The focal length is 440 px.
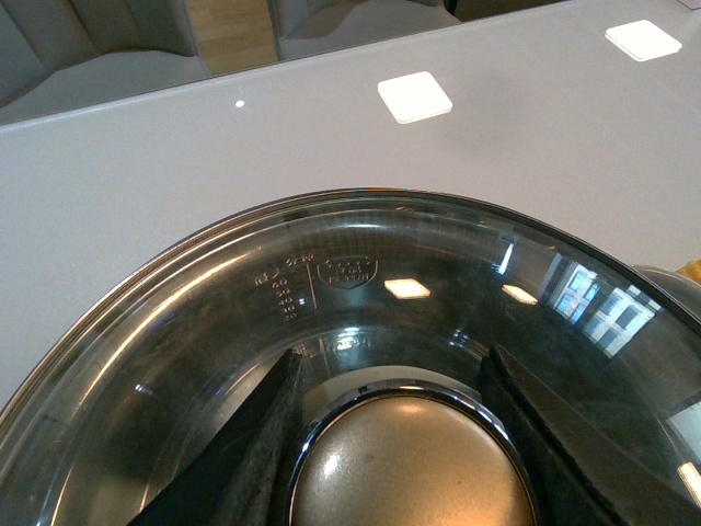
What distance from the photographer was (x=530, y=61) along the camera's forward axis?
0.49 metres

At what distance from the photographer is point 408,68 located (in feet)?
1.57

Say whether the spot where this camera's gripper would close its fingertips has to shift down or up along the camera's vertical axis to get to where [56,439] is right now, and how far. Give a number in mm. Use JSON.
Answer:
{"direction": "down", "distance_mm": 34}

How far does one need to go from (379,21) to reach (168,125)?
2.731 ft

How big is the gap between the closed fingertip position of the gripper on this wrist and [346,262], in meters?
0.10

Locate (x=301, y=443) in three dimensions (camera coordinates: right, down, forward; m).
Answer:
(-0.008, 0.031, 0.078)

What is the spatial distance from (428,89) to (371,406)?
445mm

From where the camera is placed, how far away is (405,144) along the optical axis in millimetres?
418

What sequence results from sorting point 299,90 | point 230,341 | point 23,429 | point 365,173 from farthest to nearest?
point 299,90 → point 365,173 → point 230,341 → point 23,429

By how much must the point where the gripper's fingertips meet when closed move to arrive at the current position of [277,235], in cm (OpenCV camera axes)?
(-3.8, -3.5, 7.7)

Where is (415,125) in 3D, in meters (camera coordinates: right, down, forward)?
(0.066, -0.142, 0.432)

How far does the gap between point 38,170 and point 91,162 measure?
0.157 feet

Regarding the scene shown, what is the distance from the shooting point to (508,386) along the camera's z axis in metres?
0.08

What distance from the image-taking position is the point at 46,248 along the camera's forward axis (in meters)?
0.36

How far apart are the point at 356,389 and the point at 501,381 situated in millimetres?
27

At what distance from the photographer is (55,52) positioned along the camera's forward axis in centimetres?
97.6

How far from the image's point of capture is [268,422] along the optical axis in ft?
0.23

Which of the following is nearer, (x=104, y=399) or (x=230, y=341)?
(x=104, y=399)

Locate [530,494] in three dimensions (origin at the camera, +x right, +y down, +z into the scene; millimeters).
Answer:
(30, 38, 73)

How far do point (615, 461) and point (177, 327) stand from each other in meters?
0.15

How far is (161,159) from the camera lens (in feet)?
1.35

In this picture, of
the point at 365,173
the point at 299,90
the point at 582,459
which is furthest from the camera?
the point at 299,90

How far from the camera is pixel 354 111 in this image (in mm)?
443

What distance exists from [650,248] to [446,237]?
0.26 m

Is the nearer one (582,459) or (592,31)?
(582,459)

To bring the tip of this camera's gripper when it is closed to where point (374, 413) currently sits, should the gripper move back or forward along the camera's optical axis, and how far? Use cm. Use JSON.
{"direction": "back", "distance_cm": 2.1}

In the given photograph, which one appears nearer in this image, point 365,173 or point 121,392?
point 121,392
